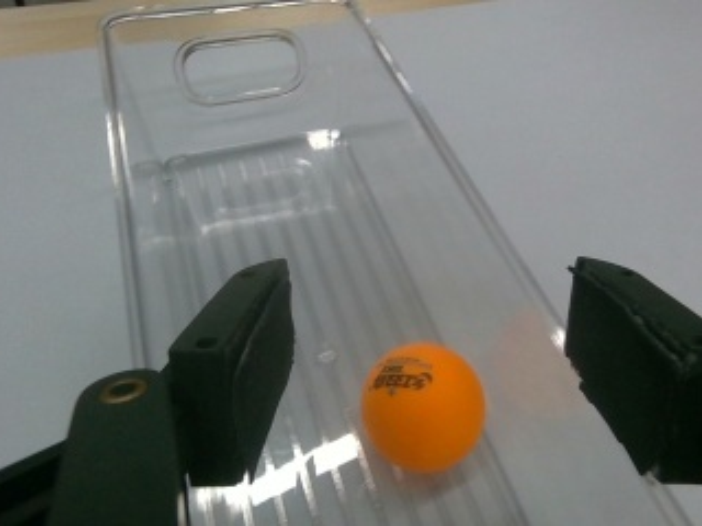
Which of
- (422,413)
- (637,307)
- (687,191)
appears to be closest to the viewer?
(637,307)

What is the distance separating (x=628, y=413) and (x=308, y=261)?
0.155 meters

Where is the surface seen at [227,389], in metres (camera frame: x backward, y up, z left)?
(-0.069, -0.018, 0.018)

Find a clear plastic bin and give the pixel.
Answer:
(251, 132)

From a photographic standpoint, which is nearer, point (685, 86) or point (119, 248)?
point (119, 248)

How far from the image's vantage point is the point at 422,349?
15.8 cm

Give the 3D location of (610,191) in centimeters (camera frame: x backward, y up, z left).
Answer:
(-24.7, 3.8, -14.0)

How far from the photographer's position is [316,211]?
9.09 inches

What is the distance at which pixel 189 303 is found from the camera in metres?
0.201

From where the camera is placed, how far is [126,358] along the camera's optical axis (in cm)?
19.1

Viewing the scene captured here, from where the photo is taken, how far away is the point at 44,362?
189 millimetres

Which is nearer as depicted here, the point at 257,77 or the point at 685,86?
the point at 257,77

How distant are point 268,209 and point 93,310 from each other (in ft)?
0.279

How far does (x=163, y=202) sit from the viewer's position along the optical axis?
230 mm

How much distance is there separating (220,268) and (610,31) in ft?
1.066

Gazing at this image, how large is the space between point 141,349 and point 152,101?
0.144m

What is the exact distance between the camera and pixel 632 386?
0.076 m

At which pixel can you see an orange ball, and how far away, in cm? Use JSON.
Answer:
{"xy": [424, 404], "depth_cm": 14.5}

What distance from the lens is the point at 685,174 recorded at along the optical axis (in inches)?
10.08
